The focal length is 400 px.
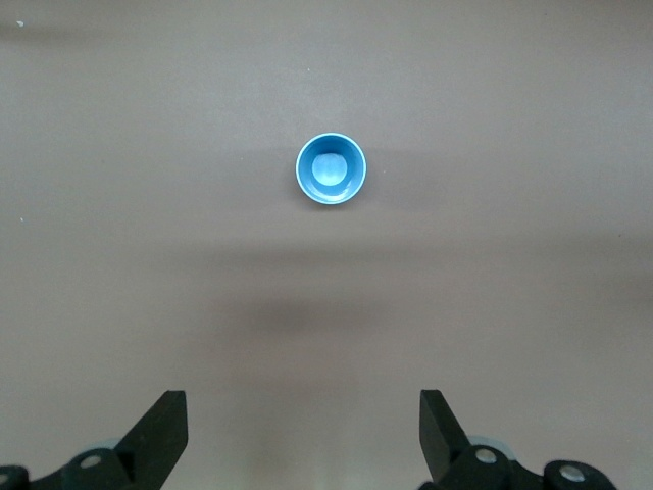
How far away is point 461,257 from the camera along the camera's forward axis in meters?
0.570

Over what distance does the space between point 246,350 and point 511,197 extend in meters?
0.442

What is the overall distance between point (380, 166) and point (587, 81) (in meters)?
0.299

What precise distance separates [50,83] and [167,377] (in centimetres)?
42.7

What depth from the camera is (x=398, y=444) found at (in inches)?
24.71

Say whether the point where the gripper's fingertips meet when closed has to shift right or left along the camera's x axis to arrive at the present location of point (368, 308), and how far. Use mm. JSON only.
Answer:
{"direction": "right", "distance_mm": 68}

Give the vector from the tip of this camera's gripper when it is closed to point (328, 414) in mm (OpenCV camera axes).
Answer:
(8, 195, 448)

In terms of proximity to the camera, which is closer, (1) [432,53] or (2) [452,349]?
(1) [432,53]

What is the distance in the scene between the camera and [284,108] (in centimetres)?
51.7

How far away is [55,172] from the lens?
1.708ft

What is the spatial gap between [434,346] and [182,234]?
402mm

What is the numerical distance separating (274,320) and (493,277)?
326 millimetres

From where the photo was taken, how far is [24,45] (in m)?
0.486

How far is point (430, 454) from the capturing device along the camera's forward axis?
0.135m

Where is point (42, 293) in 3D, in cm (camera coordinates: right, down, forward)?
(-40.7, 6.2, 55.5)

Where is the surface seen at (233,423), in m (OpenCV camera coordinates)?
(-0.150, 0.270, 0.611)

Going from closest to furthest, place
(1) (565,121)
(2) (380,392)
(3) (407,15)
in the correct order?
(3) (407,15)
(1) (565,121)
(2) (380,392)

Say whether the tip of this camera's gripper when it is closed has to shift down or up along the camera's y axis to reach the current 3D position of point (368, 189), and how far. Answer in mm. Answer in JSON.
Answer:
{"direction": "up", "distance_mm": 145}

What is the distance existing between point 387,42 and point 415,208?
0.219 meters

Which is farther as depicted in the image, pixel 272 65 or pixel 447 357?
pixel 447 357

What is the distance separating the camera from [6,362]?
57.5 centimetres

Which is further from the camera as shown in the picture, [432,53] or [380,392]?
[380,392]

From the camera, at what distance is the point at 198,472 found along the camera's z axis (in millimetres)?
629

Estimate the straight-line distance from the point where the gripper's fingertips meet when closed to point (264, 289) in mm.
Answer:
412

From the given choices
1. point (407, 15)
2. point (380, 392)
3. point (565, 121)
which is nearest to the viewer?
point (407, 15)

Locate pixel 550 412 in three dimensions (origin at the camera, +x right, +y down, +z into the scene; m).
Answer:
(0.354, 0.262, 0.628)

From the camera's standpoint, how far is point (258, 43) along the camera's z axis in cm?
49.8
